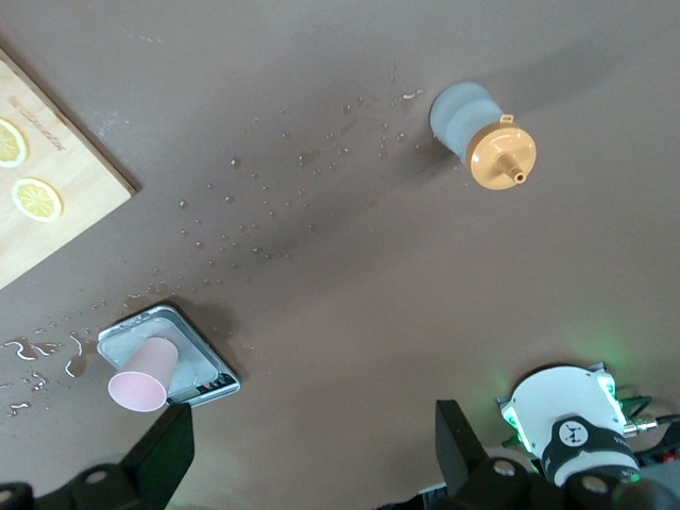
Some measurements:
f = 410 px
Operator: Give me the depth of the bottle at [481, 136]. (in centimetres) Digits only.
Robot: 33.6
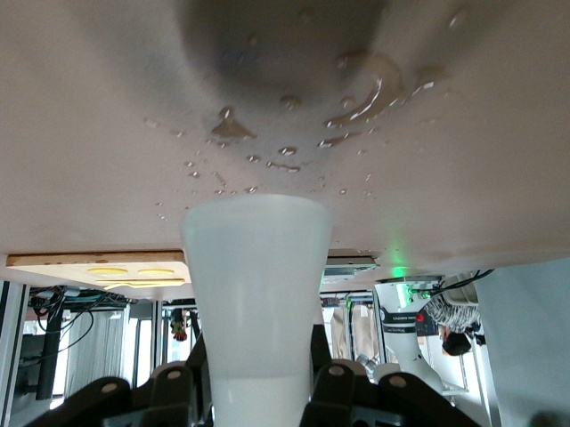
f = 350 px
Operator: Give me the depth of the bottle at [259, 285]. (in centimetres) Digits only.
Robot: 12.8
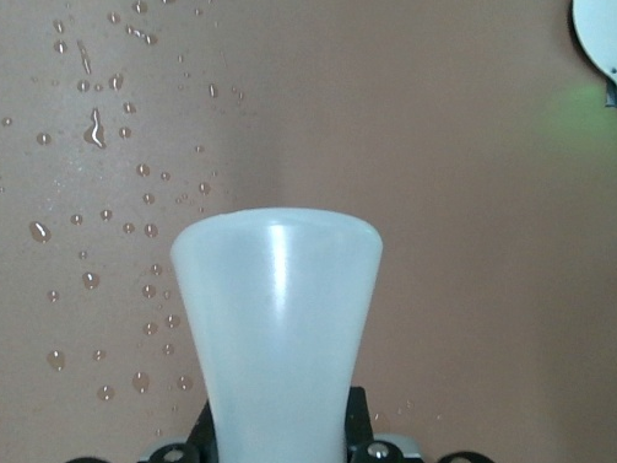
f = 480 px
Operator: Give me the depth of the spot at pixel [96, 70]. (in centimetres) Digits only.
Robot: 38.6
